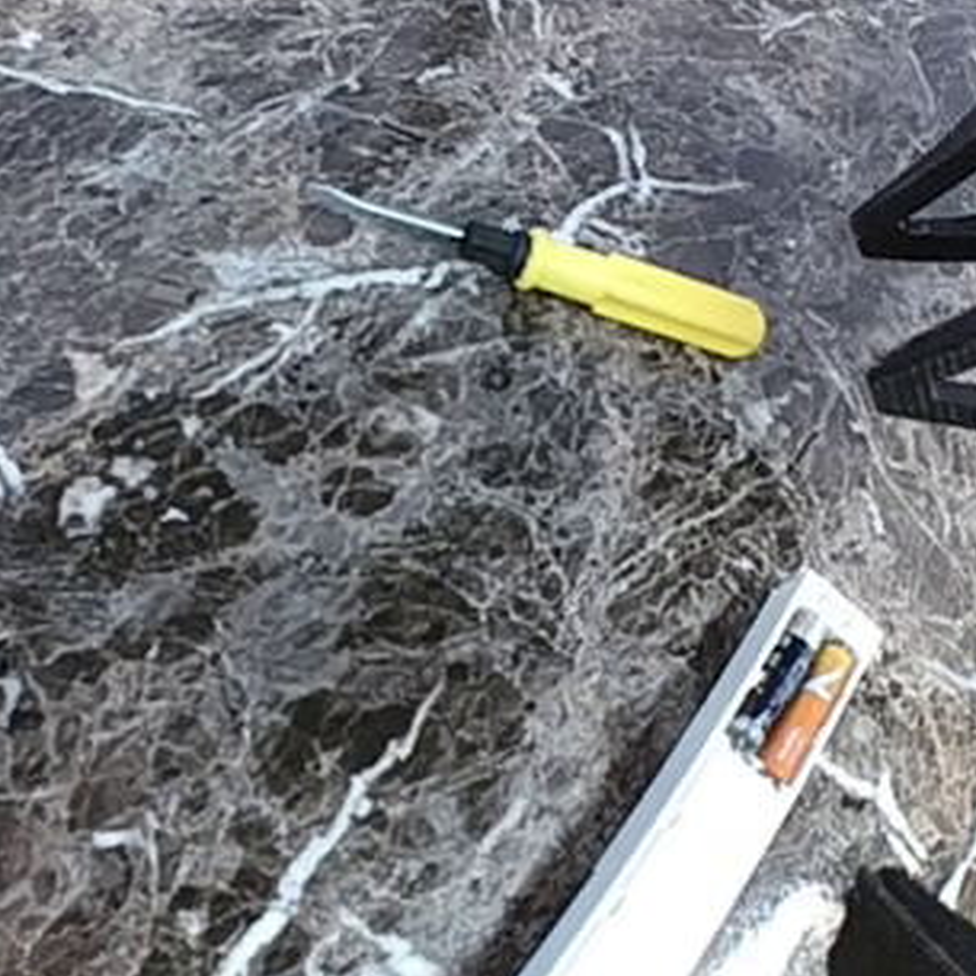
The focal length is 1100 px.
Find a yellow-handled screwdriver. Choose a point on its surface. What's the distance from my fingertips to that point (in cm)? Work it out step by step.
Where the fingertips would meet: at (399, 954), depth ≈ 9.2 cm
Yellow-handled screwdriver: at (625, 289), depth ≈ 31.9 cm
Forward = object depth − fingertip depth = 31.9 − 9.2 = 22.7 cm
Right of the fingertips ≈ 7.2 cm
Down from the fingertips ≈ -7.9 cm
Distance = √(forward² + right² + down²) = √(22.7² + 7.2² + (-7.9)²) = 25.1 cm
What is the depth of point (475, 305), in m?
0.322
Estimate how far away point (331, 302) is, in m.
0.311
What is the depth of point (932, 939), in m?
0.074
